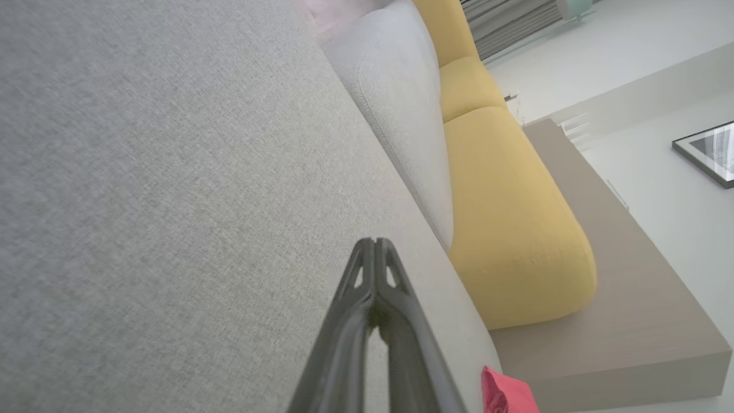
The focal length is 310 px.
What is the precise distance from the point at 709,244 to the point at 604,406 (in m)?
0.74

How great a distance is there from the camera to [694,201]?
3.898ft

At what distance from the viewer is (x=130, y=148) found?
0.469 feet

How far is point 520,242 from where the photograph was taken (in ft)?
2.64

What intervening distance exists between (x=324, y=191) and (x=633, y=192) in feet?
5.58

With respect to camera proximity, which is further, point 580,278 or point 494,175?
point 494,175

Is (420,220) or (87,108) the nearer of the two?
(87,108)

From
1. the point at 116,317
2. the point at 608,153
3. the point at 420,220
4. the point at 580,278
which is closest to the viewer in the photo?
the point at 116,317

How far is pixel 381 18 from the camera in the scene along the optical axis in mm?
1060

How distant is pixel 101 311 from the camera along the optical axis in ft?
0.39

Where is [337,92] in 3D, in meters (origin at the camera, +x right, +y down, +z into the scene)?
(-0.037, -0.144, 0.380)

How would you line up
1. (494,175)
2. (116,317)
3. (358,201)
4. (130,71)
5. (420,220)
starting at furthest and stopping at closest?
(494,175) → (420,220) → (358,201) → (130,71) → (116,317)

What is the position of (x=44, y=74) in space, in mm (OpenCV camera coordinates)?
(-136, -56, 121)

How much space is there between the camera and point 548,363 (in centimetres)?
82.9

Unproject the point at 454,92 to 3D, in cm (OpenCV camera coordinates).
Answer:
(52.9, -69.2, 181.7)

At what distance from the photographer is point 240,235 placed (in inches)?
7.11

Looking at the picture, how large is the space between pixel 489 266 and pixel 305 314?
2.369 ft

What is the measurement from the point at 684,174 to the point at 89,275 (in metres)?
1.96

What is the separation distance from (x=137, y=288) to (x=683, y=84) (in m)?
2.44

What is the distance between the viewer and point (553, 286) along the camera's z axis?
0.80 m

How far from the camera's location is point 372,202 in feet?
1.11

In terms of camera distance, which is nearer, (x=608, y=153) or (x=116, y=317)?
(x=116, y=317)
